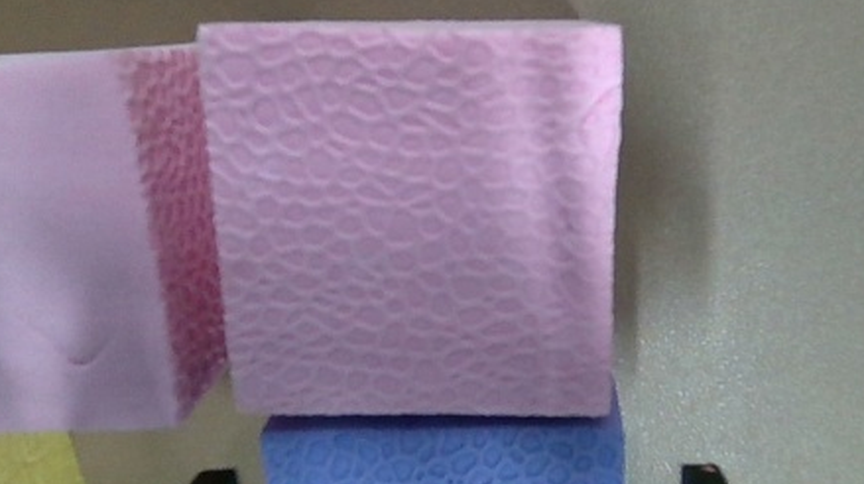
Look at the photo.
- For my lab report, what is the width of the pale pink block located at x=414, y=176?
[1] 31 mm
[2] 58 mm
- [2] 58 mm
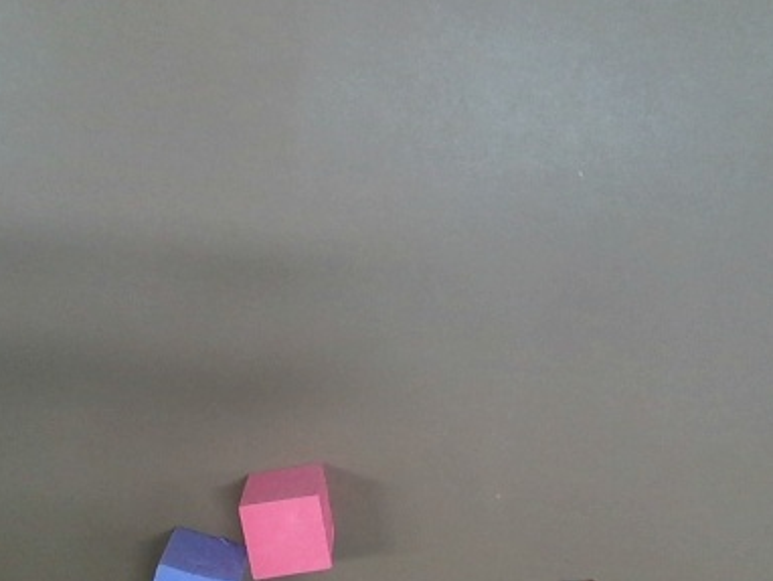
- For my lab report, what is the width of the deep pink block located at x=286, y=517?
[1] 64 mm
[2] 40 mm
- [1] 64 mm
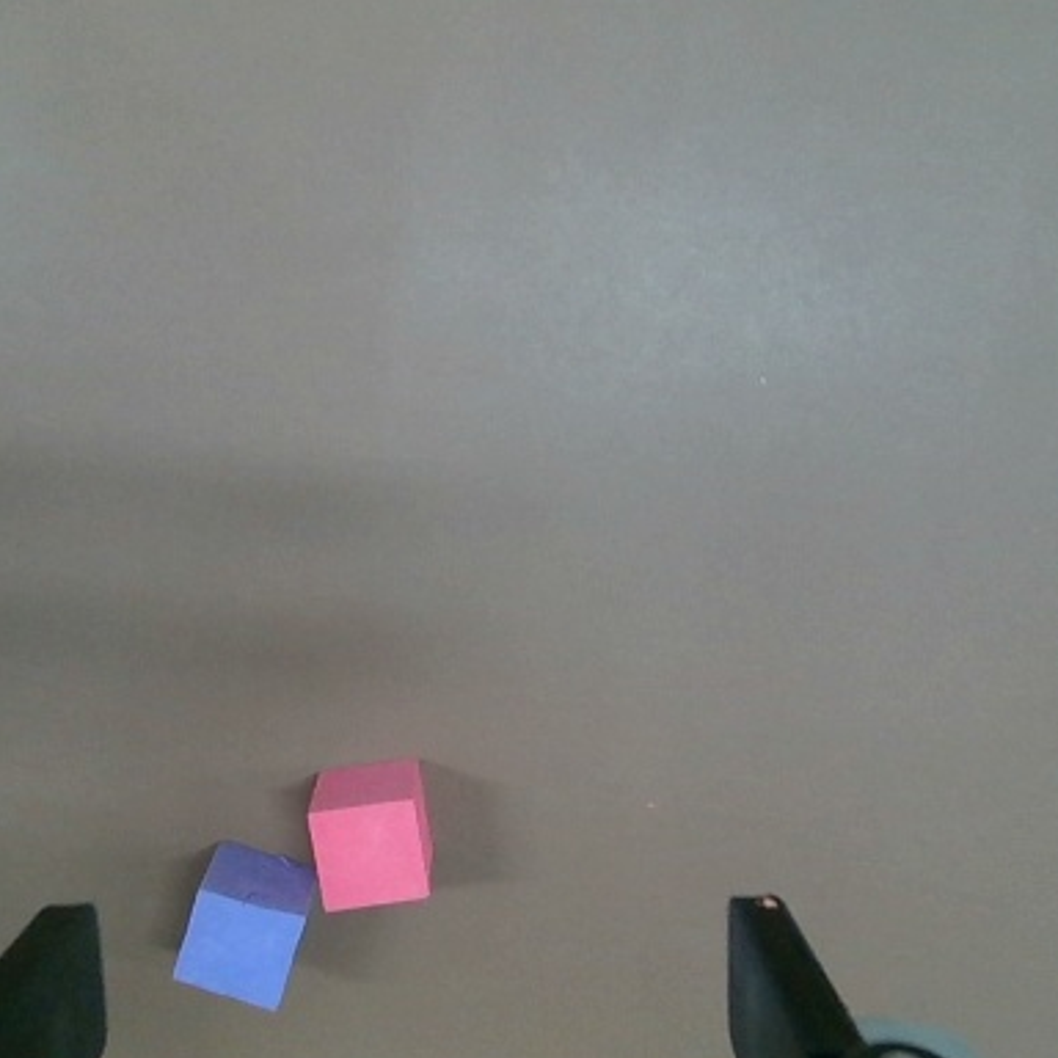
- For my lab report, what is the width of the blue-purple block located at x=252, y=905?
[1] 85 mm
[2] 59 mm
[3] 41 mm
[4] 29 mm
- [2] 59 mm
